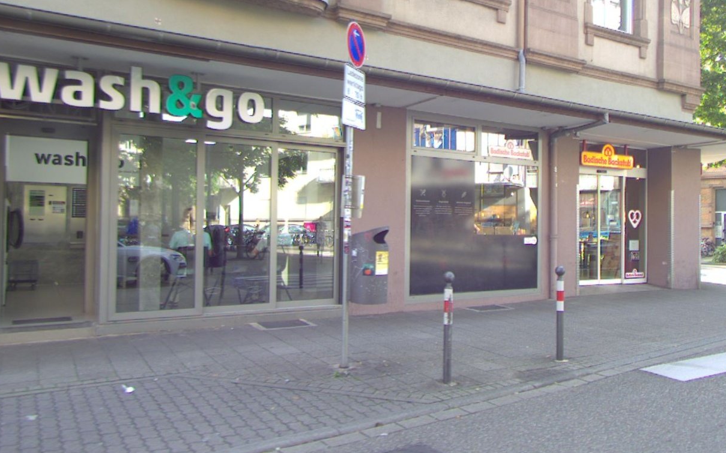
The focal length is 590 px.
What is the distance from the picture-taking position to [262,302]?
7.95m

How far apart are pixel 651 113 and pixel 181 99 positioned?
9.79m

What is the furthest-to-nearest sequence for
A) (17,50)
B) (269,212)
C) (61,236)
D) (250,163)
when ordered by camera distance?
(250,163) > (61,236) > (269,212) > (17,50)

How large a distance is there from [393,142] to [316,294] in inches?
96.7

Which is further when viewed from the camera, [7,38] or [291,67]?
[291,67]

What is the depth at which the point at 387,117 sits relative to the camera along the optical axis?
29.0 ft

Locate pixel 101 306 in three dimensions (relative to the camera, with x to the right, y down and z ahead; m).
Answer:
(-3.06, 0.90, 7.06)

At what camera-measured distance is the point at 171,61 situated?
669cm

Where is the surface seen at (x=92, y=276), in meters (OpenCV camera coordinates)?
(-3.29, 0.58, 7.33)

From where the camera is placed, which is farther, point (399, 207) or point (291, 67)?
point (399, 207)

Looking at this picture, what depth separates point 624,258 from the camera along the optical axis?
42.3ft

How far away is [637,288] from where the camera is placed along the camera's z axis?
1139 centimetres

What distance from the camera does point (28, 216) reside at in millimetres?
10924

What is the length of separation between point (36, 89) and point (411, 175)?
5.04m

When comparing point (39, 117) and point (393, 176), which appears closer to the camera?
point (39, 117)

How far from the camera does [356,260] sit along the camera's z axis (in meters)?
5.46

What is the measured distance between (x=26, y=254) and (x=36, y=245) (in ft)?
0.71

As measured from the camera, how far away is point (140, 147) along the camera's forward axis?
24.2 ft

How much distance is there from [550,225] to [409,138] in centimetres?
291

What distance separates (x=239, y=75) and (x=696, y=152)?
1190 cm

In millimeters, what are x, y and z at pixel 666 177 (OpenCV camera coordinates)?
(6448, -997, 12324)

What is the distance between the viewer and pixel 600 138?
12101mm

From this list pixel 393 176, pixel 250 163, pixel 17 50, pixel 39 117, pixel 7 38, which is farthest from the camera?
pixel 250 163
